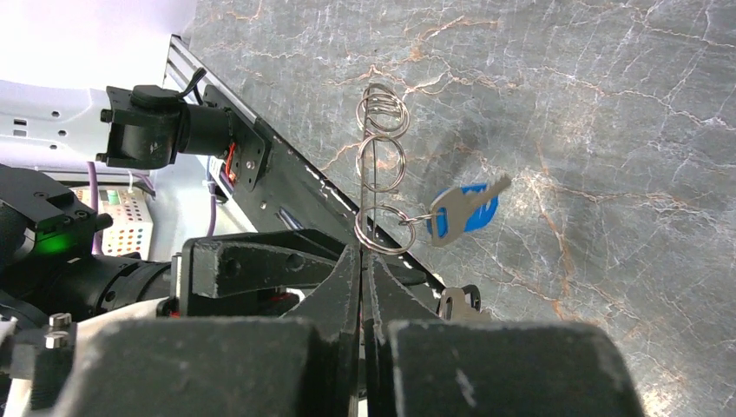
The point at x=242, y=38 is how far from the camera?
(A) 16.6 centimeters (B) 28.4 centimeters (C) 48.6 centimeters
C
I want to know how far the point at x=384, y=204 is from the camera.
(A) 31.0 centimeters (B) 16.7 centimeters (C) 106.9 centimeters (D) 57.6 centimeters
A
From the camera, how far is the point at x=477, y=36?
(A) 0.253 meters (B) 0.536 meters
A
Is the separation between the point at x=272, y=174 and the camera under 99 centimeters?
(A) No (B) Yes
B
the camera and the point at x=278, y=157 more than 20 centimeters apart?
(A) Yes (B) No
A
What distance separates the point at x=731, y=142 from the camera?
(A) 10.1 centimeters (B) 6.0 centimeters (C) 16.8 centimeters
C
